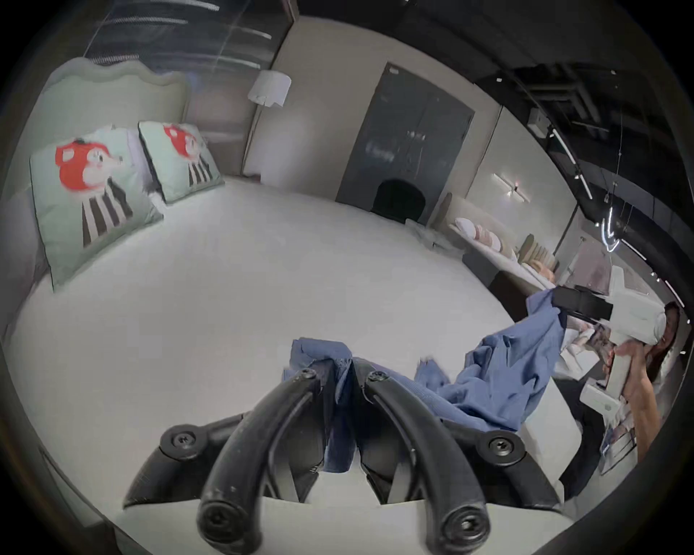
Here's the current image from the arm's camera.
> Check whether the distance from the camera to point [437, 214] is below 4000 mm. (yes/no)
yes
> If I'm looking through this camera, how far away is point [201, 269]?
371 mm
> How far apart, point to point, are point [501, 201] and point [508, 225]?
559 mm
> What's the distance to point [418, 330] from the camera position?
449 mm
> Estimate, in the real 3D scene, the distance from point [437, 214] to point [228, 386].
3318 mm
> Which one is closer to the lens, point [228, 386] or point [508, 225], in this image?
point [228, 386]
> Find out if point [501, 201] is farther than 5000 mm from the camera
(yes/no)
no
